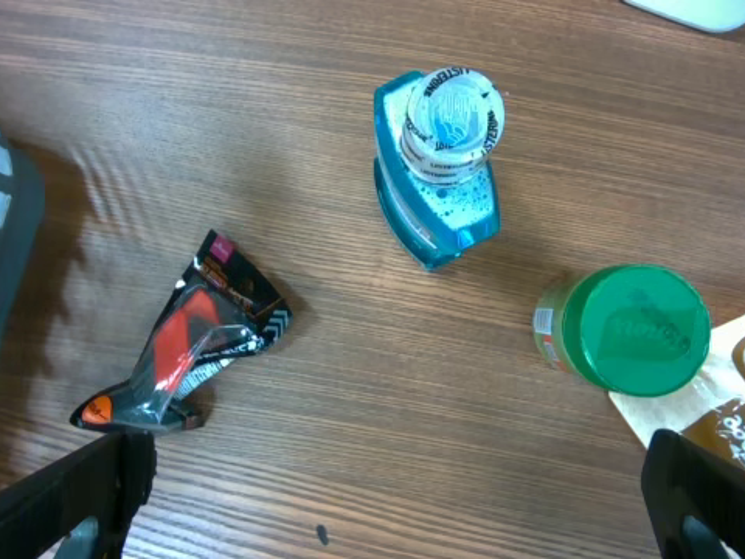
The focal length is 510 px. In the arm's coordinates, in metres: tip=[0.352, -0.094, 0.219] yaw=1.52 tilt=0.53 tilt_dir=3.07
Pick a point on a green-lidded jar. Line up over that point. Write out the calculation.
Green-lidded jar: pixel (621, 319)
Where the gripper would land: (386, 360)
Error right in the image ≈ 0.114 m
Error up in the image ≈ 0.028 m
Image right, in the arm's axes = (cos(yaw), sin(yaw)) = (cos(1.52), sin(1.52)) = (0.051, 0.999)
Image up, in the arm's axes = (-sin(yaw), cos(yaw)) = (-0.999, 0.051)
Move = error right × image right + error up × image up = 0.114 × (0.051, 0.999) + 0.028 × (-0.999, 0.051) = (-0.022, 0.115) m
Target = tip + move = (0.352, -0.094) + (-0.022, 0.115) = (0.330, 0.021) m
Distance to move = √((-0.022)² + 0.115²) = 0.117 m
Lined up already (within 0.02 m)? 0.117 ≥ 0.02, so no
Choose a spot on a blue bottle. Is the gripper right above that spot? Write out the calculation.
Blue bottle: pixel (440, 109)
Where the gripper would land: (386, 360)
Error right in the image ≈ 0.014 m
Error up in the image ≈ 0.092 m
Image right, in the arm's axes = (cos(yaw), sin(yaw)) = (cos(1.52), sin(1.52)) = (0.051, 0.999)
Image up, in the arm's axes = (-sin(yaw), cos(yaw)) = (-0.999, 0.051)
Move = error right × image right + error up × image up = 0.014 × (0.051, 0.999) + 0.092 × (-0.999, 0.051) = (-0.091, 0.019) m
Target = tip + move = (0.352, -0.094) + (-0.091, 0.019) = (0.261, -0.075) m
Distance to move = √((-0.091)² + 0.019²) = 0.093 m
Lined up (within 0.02 m)? 0.093 ≥ 0.02, so no
